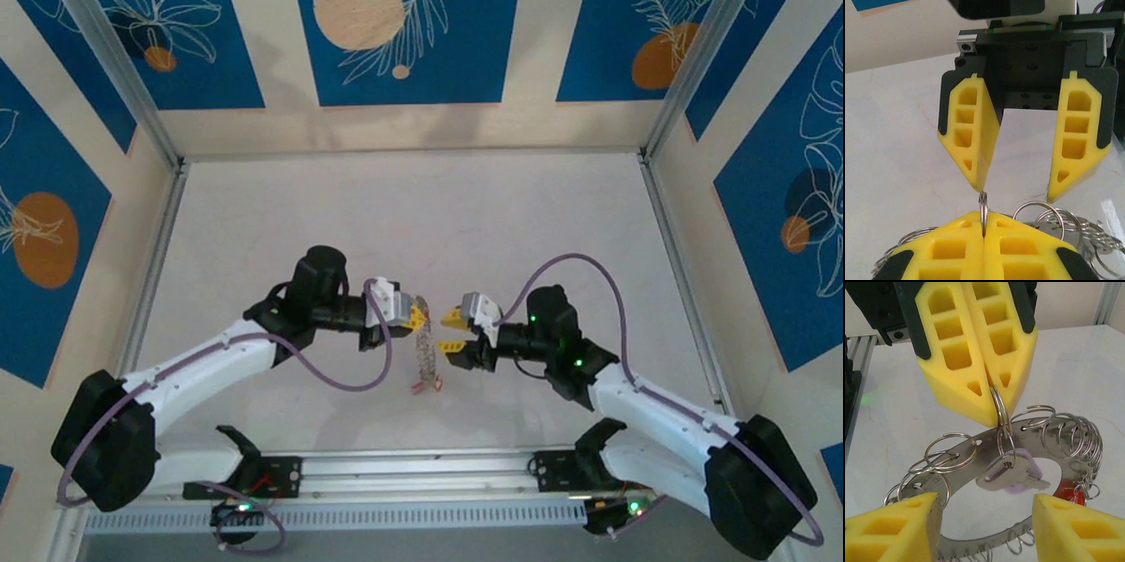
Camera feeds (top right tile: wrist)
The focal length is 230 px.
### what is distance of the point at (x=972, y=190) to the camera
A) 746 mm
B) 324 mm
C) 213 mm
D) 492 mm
B

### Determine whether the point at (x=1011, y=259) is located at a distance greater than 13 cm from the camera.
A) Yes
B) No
B

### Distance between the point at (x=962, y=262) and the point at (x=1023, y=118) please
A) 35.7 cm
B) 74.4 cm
A

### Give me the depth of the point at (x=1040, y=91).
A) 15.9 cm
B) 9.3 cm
A

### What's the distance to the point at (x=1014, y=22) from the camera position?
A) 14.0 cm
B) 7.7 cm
A

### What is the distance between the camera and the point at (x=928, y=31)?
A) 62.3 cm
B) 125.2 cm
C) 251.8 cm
A

